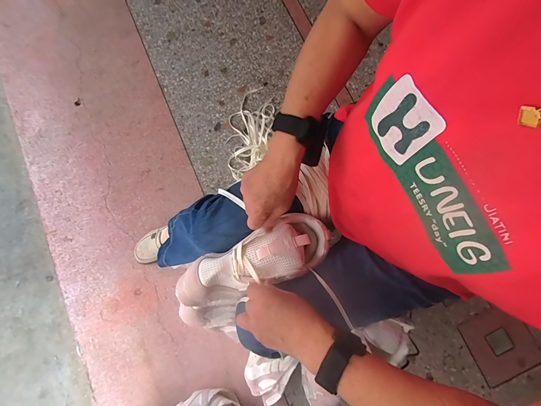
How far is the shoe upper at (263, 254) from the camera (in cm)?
47.1
